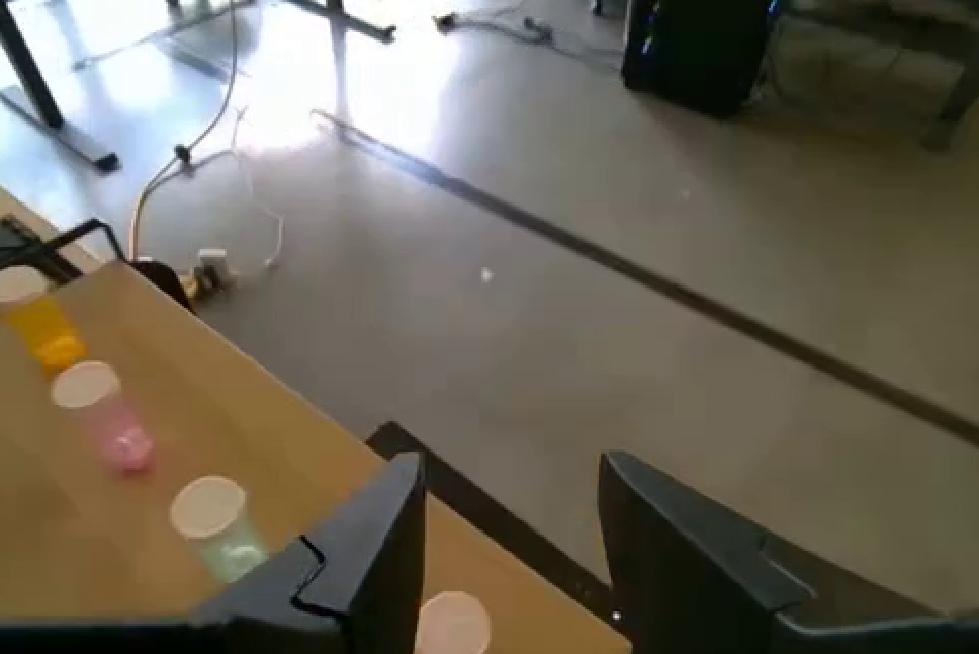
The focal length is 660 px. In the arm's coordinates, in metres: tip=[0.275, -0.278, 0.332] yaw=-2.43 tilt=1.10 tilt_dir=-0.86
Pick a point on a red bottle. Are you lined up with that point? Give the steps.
Red bottle: at (452, 646)
Where the gripper would land if lowered vertically: below the image
Gap right in the image: about -0.014 m
Gap up in the image: about 0.020 m
Image right, in the arm's axes = (cos(yaw), sin(yaw)) = (cos(-2.43), sin(-2.43)) = (-0.757, -0.653)
Image up, in the arm's axes = (-sin(yaw), cos(yaw)) = (0.653, -0.757)
Move = gap right * image right + gap up * image up = -0.014 * (-0.757, -0.653) + 0.020 * (0.653, -0.757) = (0.024, -0.006) m
Target = tip + move = (0.275, -0.278) + (0.024, -0.006) = (0.299, -0.284) m
Length of the move = sqrt(0.024^2 + (-0.006)^2) = 0.025 m
Lined up (within 0.02 m)? 0.025 >= 0.02, so no
